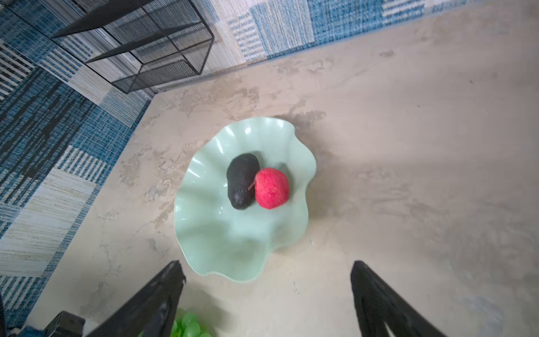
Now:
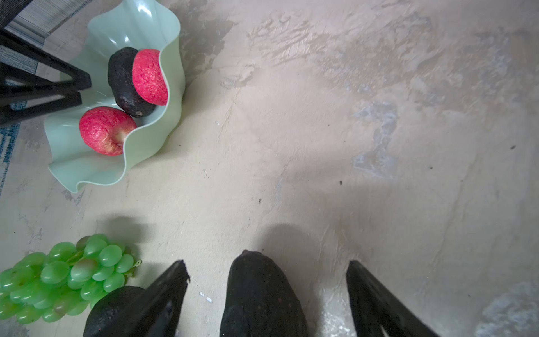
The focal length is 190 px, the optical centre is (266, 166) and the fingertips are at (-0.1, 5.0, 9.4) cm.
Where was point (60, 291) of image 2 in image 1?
out of view
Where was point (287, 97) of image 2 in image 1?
[386, 249]
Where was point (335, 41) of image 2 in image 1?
[435, 215]
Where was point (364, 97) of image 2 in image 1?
[467, 284]
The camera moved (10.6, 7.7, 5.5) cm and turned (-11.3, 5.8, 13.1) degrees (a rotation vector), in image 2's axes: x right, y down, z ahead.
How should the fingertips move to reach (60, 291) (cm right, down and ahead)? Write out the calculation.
Match in image 1: out of view, so can't triangulate
Depth by eye ≈ 19.0 cm
Right of the camera ≈ -20.7 cm
Down from the camera ≈ 11.7 cm
Offset = (right, down, depth) - fingertips = (-20.7, 11.7, 19.0) - (-0.1, 5.0, 9.4) = (-20.6, 6.7, 9.6) cm
Would closing now pinch that exact spot? no
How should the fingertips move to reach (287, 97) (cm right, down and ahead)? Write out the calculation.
Match in image 1: (386, 249)
Lens distortion: small, but non-square pixels can throw off triangulation
Depth by eye ≈ 18.9 cm
Right of the camera ≈ 2.1 cm
Down from the camera ≈ -6.4 cm
Offset = (right, down, depth) - fingertips = (2.1, -6.4, 18.9) - (-0.1, 5.0, 9.4) = (2.2, -11.4, 9.5) cm
Would closing now pinch that exact spot? no
